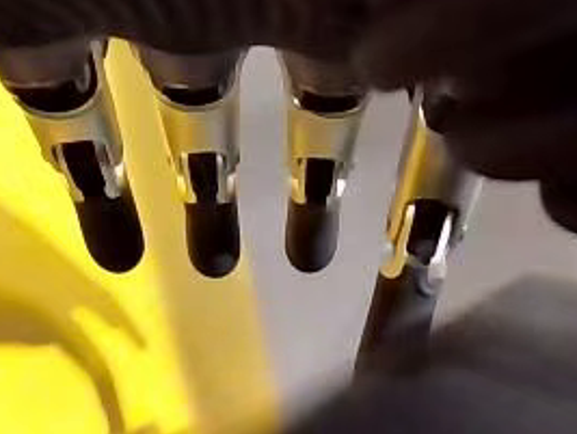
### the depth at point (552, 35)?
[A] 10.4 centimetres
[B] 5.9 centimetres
B

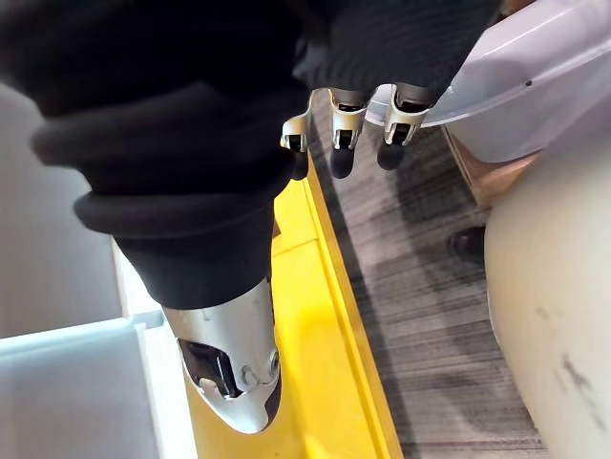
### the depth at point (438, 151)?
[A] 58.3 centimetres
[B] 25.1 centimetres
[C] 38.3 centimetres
A

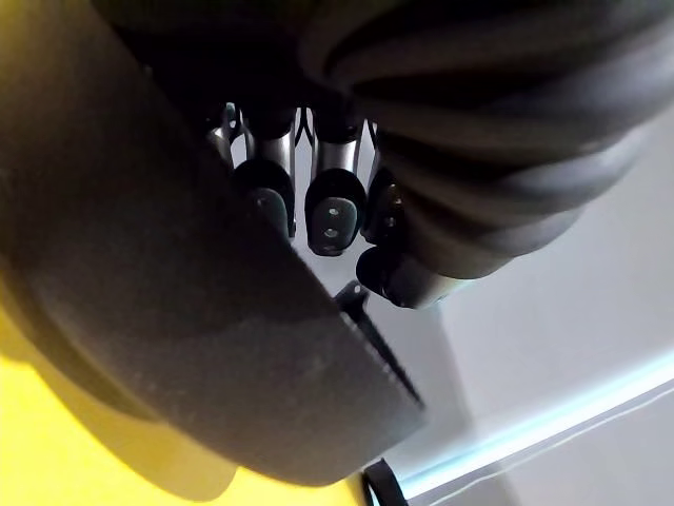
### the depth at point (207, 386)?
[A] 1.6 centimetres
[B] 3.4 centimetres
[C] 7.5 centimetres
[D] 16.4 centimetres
C

